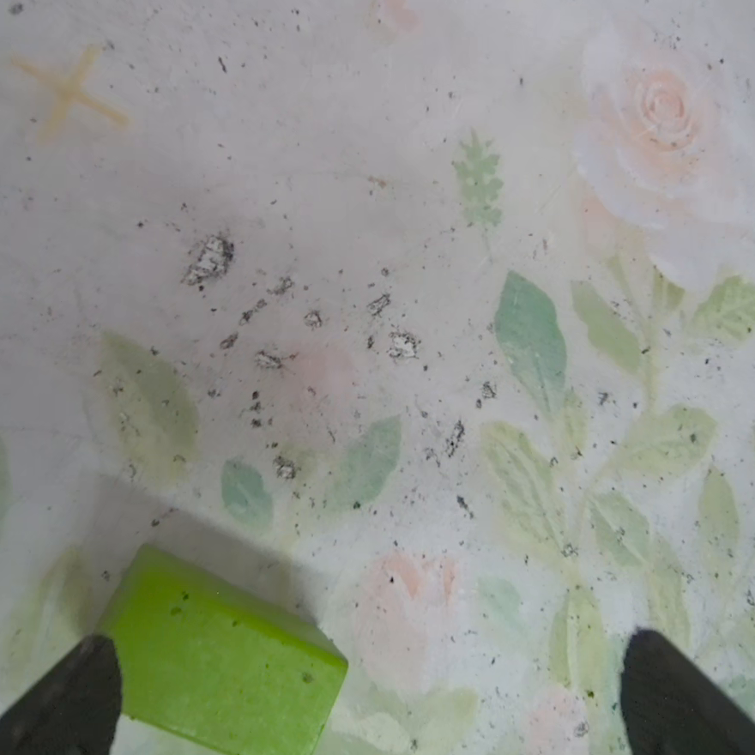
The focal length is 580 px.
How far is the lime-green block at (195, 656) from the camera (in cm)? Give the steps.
True span ≈ 6.3 cm
Opposite edges: (104, 615), (328, 717)
Span in pixels = √((328 − 104)² + (717 − 615)²) = 246 px
Distance from the camera = focal length × true span / span in pixels = 580 × 6.3 / 246 = 14.9 cm
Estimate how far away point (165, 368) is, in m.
0.172
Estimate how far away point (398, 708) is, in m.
0.191
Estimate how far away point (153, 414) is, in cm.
17.0
